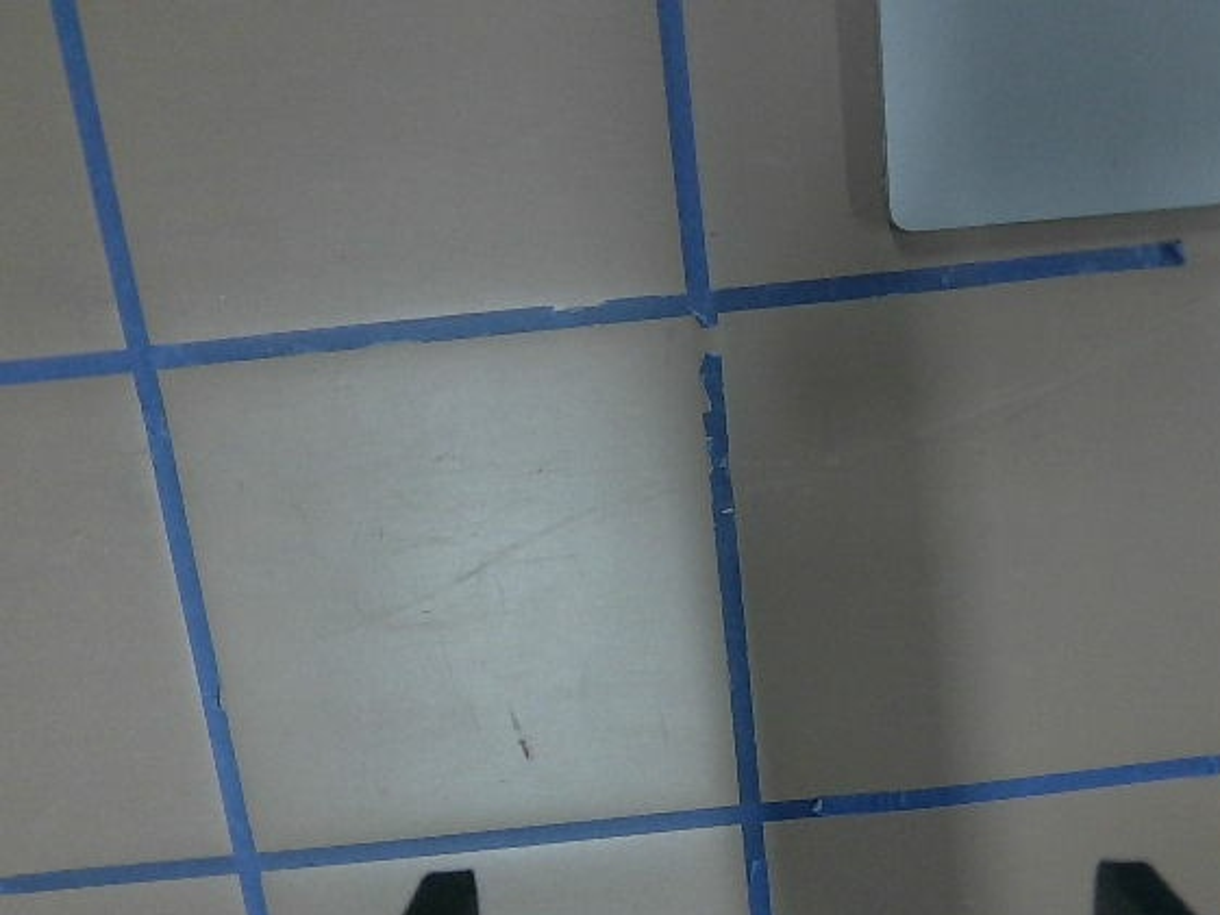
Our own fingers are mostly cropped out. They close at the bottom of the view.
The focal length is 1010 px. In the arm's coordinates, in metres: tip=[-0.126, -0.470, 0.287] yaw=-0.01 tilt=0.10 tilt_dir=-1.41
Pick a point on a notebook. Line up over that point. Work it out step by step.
Notebook: pixel (1131, 111)
Spot straight below the gripper: (717, 516)
Offset right in the picture ≈ 0.171 m
Offset up in the picture ≈ 0.170 m
Picture right, in the arm's axes = (cos(yaw), sin(yaw)) = (cos(-0.01), sin(-0.01)) = (1.000, -0.010)
Picture up, in the arm's axes = (-sin(yaw), cos(yaw)) = (0.010, 1.000)
Move = offset right · picture right + offset up · picture up = 0.171 · (1.000, -0.010) + 0.170 · (0.010, 1.000) = (0.173, 0.168) m
Target = tip + move = (-0.126, -0.470) + (0.173, 0.168) = (0.047, -0.302) m
Distance to move = √(0.173² + 0.168²) = 0.241 m
Lined up already (within 0.02 m)? 0.241 ≥ 0.02, so no
